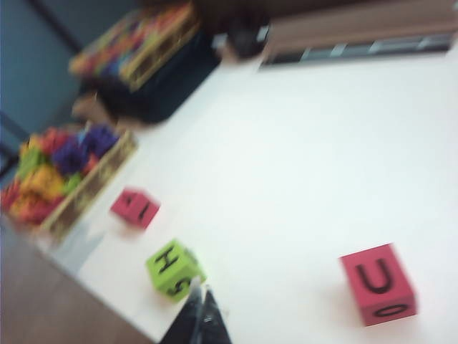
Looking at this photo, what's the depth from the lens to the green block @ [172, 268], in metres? Estimated at 0.406 m.
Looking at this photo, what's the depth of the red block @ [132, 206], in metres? Estimated at 0.529 m.
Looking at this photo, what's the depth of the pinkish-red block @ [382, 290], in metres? Estimated at 0.282 m.
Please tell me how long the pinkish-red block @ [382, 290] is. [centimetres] Roughly 6.7 cm at its longest.
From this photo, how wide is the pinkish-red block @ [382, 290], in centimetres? Maybe 4.6 cm.
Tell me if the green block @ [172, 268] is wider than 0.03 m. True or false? true
